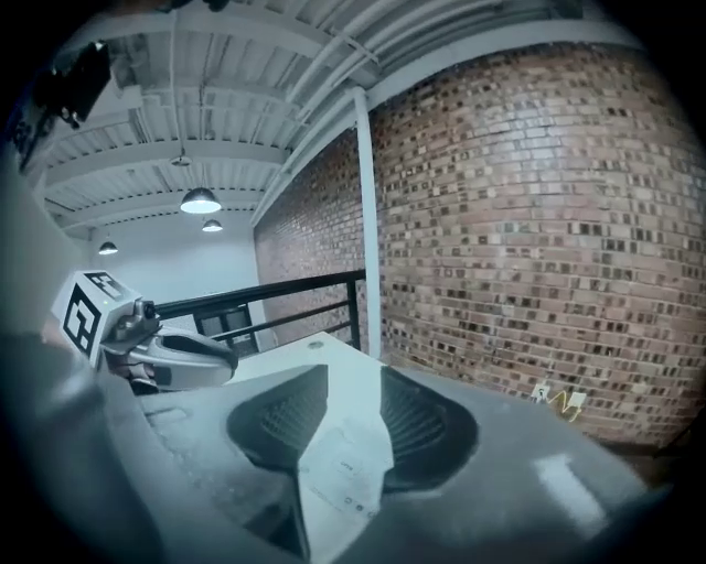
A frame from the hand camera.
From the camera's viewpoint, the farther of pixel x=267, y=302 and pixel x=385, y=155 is pixel x=267, y=302.
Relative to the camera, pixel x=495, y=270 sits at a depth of 68 cm.
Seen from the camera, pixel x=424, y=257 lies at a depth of 97 cm.
